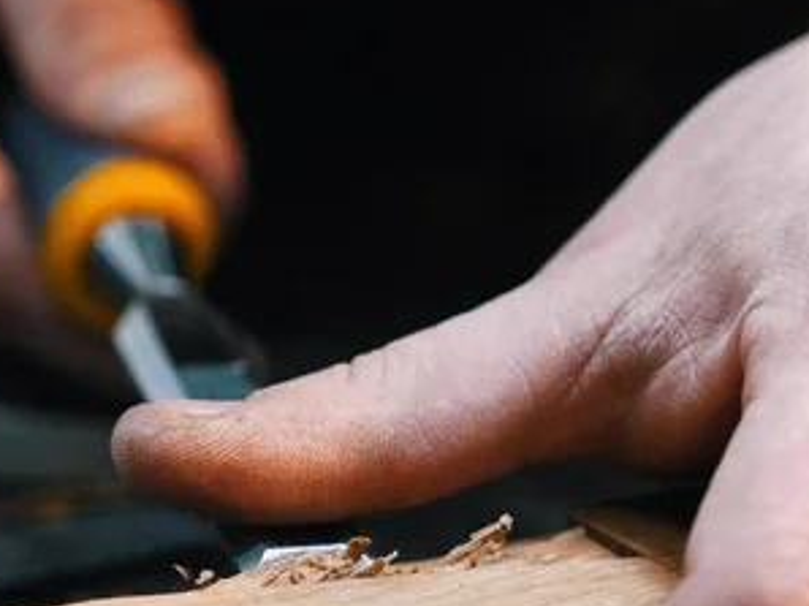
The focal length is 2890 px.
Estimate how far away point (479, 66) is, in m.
0.540
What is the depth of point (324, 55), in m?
0.541
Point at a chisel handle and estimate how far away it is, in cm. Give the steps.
Location: (93, 202)
Edges: (1, 142), (202, 275)
Apparent size = sqrt((202 - 1)**2 + (275 - 142)**2) = 241 px
Real size ~ 3.6 cm
Distance from the camera = focal length * real size / apparent size = 2890 * 3.6 / 241 = 43.2 cm
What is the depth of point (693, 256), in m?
0.339
